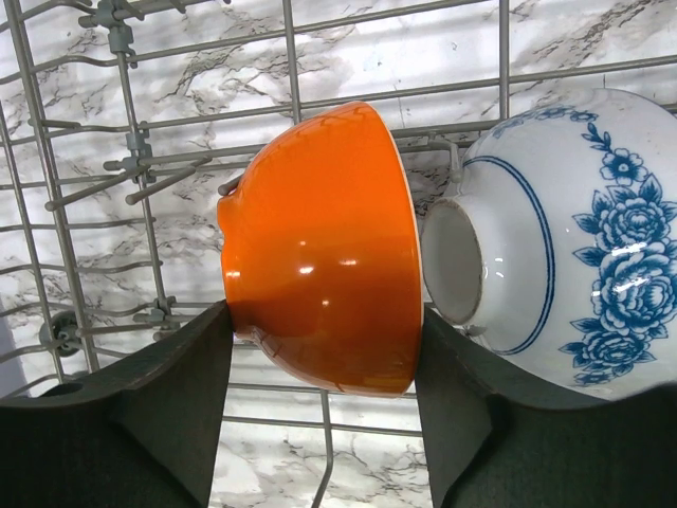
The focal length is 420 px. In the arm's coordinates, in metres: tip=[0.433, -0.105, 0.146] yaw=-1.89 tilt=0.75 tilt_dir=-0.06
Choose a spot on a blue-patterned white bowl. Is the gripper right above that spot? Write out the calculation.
Blue-patterned white bowl: at (548, 253)
Spot straight below the gripper: (323, 311)
Error right in the picture ~ 0.072 m
Error up in the picture ~ 0.024 m
Picture right, in the arm's axes = (cos(yaw), sin(yaw)) = (cos(-1.89), sin(-1.89)) = (-0.314, -0.949)
Picture up, in the arm's axes = (-sin(yaw), cos(yaw)) = (0.949, -0.314)
Move = error right * picture right + error up * picture up = 0.072 * (-0.314, -0.949) + 0.024 * (0.949, -0.314) = (0.000, -0.076) m
Goal = tip + move = (0.433, -0.105) + (0.000, -0.076) = (0.433, -0.181) m
Distance to move = sqrt(0.000**2 + (-0.076)**2) = 0.076 m
Lined up (within 0.02 m)? 0.076 >= 0.02, so no
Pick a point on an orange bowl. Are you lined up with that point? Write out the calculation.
Orange bowl: at (321, 259)
Spot straight below the gripper: (323, 311)
Error right in the picture ~ 0.007 m
Error up in the picture ~ 0.022 m
Picture right, in the arm's axes = (cos(yaw), sin(yaw)) = (cos(-1.89), sin(-1.89)) = (-0.314, -0.949)
Picture up, in the arm's axes = (-sin(yaw), cos(yaw)) = (0.949, -0.314)
Move = error right * picture right + error up * picture up = 0.007 * (-0.314, -0.949) + 0.022 * (0.949, -0.314) = (0.019, -0.014) m
Goal = tip + move = (0.433, -0.105) + (0.019, -0.014) = (0.452, -0.119) m
Distance to move = sqrt(0.019**2 + (-0.014)**2) = 0.024 m
Lined up (within 0.02 m)? 0.024 >= 0.02, so no
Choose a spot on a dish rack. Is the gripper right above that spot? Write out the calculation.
Dish rack: at (151, 180)
Spot straight below the gripper: (323, 311)
Error right in the picture ~ -0.143 m
Error up in the picture ~ 0.050 m
Picture right, in the arm's axes = (cos(yaw), sin(yaw)) = (cos(-1.89), sin(-1.89)) = (-0.314, -0.949)
Picture up, in the arm's axes = (-sin(yaw), cos(yaw)) = (0.949, -0.314)
Move = error right * picture right + error up * picture up = -0.143 * (-0.314, -0.949) + 0.050 * (0.949, -0.314) = (0.092, 0.120) m
Goal = tip + move = (0.433, -0.105) + (0.092, 0.120) = (0.525, 0.015) m
Distance to move = sqrt(0.092**2 + 0.120**2) = 0.151 m
Lined up (within 0.02 m)? 0.151 >= 0.02, so no
